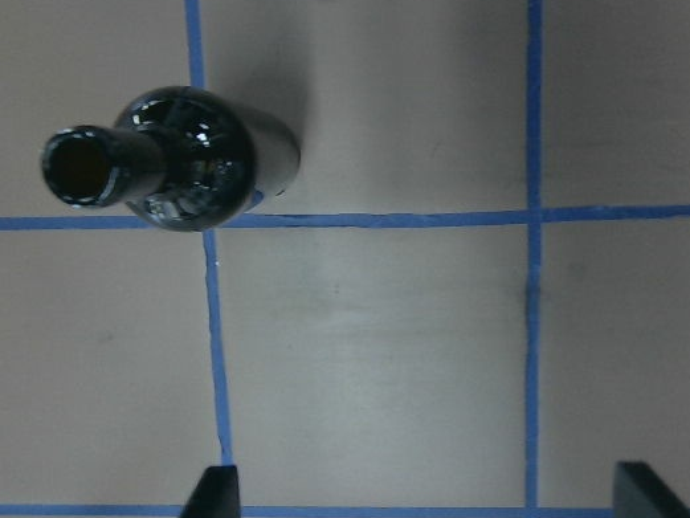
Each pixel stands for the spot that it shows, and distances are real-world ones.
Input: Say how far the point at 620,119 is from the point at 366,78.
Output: That's roughly 18.2 centimeters.
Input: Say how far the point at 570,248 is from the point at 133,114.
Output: That's roughly 30.9 centimeters.
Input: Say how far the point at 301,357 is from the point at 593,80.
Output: That's roughly 29.4 centimeters.
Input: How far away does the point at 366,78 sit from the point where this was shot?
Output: Estimated at 43.4 centimeters.
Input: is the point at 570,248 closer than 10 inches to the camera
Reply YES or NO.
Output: NO
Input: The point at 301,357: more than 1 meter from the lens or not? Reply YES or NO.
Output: NO
